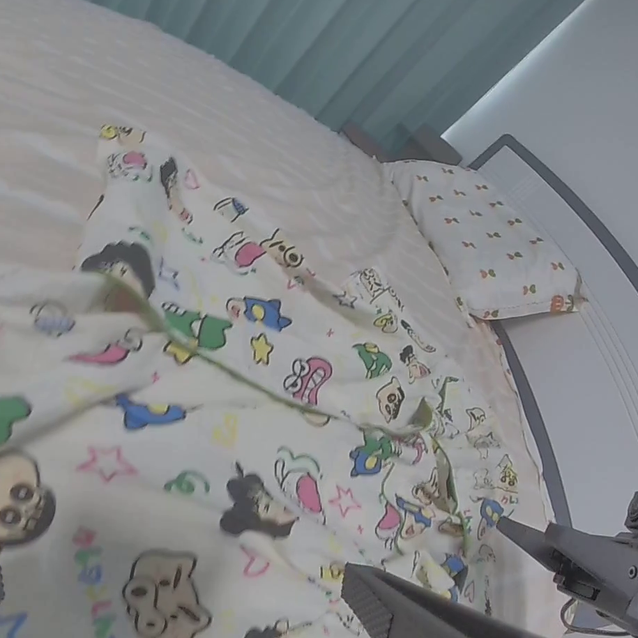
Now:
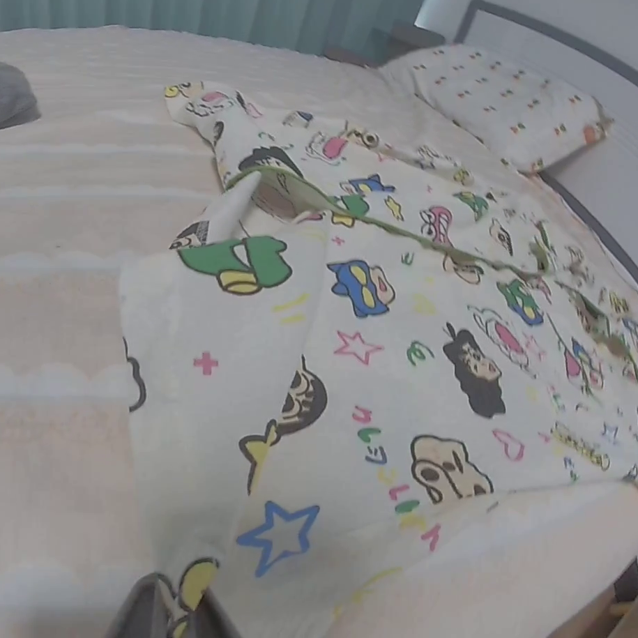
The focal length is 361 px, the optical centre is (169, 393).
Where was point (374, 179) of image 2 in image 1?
[273, 304]
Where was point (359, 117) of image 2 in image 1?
[321, 216]
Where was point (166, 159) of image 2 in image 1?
[40, 220]
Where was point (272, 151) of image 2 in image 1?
[130, 253]
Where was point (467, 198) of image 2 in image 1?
[368, 353]
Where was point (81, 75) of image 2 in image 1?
[52, 72]
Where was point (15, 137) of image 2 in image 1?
out of view
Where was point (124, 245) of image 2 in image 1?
out of view
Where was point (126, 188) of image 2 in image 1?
out of view
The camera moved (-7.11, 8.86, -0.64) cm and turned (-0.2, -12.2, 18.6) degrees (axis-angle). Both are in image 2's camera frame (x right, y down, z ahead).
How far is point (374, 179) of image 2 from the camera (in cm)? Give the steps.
In image 1: (273, 304)
Lens distortion: too large to triangulate
Depth by eye ≈ 27.4 cm
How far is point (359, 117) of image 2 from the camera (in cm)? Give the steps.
In image 1: (321, 216)
Lens distortion: too large to triangulate
Depth by eye ≈ 41.6 cm
